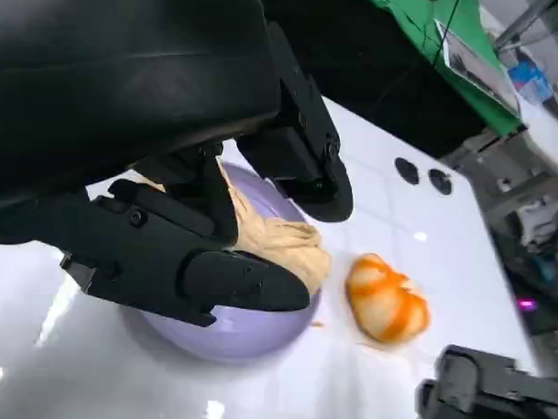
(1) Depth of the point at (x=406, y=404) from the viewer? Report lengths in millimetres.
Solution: 368 mm.
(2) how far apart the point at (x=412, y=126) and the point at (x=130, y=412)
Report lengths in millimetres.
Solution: 889 mm.
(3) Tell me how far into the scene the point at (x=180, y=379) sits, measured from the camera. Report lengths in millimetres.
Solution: 278 mm.
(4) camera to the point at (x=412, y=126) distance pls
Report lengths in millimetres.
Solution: 928 mm.
